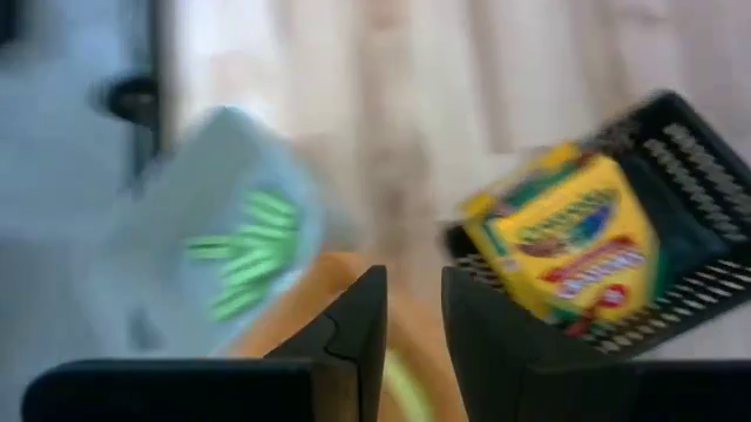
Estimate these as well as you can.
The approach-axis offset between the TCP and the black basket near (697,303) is 79 mm.
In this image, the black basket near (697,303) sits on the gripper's right.
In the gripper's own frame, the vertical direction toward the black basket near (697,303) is down.
